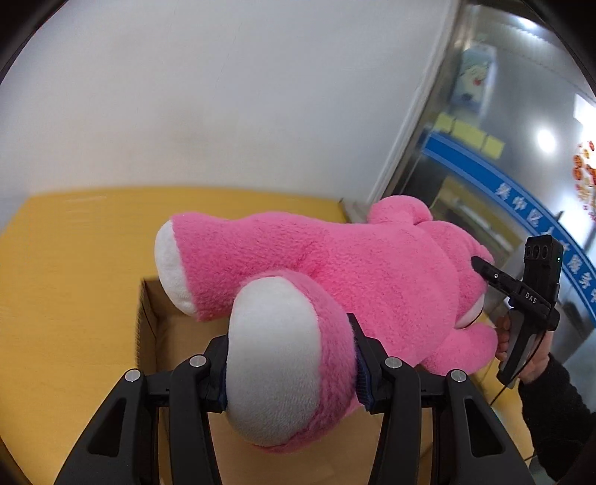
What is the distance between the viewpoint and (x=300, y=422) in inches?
2.68

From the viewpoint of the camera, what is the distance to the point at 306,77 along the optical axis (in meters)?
0.513

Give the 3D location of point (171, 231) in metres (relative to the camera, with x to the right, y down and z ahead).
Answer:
(-0.069, -0.012, 0.115)

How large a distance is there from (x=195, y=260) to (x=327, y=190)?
79.2 centimetres

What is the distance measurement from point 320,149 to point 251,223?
26.63 inches

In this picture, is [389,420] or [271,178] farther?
[271,178]

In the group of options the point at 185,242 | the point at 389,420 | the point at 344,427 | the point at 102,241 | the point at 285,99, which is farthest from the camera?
the point at 285,99

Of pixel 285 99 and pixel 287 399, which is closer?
pixel 287 399

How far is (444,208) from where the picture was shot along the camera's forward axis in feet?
2.476

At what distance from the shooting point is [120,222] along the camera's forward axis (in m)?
0.407

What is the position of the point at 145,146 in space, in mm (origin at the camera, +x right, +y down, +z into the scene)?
(-411, -293, 479)

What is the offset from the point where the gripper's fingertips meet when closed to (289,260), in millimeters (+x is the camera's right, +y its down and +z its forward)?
(-2, -31, 10)

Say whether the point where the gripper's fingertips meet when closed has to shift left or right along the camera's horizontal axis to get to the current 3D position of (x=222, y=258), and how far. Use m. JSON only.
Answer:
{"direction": "left", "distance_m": 0.039}

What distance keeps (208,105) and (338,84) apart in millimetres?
396

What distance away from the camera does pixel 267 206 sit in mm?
663

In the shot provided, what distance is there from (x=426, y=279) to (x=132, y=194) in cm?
66.7

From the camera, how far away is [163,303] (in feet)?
0.870

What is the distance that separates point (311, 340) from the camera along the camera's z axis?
7.8 centimetres

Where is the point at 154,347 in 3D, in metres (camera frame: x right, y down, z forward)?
(-0.179, 0.121, 0.235)

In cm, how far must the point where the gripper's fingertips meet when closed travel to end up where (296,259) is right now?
3.4

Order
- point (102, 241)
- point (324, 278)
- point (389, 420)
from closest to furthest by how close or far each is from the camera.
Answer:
point (389, 420) < point (324, 278) < point (102, 241)

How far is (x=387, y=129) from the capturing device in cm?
73.7

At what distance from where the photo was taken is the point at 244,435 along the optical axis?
6.6 centimetres

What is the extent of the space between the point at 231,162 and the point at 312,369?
669 mm

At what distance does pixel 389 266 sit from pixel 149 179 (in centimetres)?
67.5

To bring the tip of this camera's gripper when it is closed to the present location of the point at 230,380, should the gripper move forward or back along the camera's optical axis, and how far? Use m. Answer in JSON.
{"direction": "back", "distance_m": 0.059}

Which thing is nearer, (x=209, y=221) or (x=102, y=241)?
(x=209, y=221)
